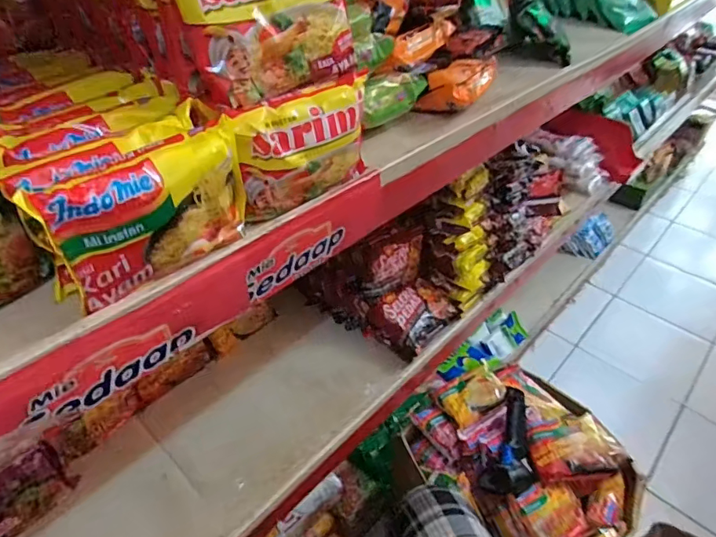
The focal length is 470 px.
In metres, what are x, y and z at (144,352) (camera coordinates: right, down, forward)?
(-0.151, 0.059, 0.334)

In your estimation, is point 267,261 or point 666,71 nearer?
point 267,261

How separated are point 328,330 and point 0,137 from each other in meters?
0.623

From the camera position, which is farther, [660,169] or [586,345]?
[660,169]

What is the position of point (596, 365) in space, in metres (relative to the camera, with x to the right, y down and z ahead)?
(0.728, 0.296, 1.449)

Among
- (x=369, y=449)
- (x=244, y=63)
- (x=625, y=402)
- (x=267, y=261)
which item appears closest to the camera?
(x=244, y=63)

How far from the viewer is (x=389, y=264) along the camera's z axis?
0.761 m

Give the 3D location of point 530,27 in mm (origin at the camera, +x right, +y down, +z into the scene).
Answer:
(252, -352, 694)

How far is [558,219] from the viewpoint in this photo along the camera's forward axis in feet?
3.577

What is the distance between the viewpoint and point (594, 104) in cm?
132.8

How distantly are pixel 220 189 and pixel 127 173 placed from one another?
0.060 metres

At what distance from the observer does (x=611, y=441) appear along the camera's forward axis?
81.4 centimetres

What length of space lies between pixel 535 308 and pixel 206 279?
4.256ft

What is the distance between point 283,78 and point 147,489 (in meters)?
0.571

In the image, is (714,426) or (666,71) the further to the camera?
(666,71)

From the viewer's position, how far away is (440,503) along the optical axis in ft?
1.878

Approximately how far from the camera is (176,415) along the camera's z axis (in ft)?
2.419

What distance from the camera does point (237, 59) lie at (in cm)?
32.7

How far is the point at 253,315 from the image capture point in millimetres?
827

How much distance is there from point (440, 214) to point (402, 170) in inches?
13.11

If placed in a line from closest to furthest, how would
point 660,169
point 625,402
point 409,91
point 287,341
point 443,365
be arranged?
point 409,91 < point 287,341 < point 443,365 < point 625,402 < point 660,169

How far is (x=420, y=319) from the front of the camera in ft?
2.586

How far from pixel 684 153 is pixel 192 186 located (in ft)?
8.565
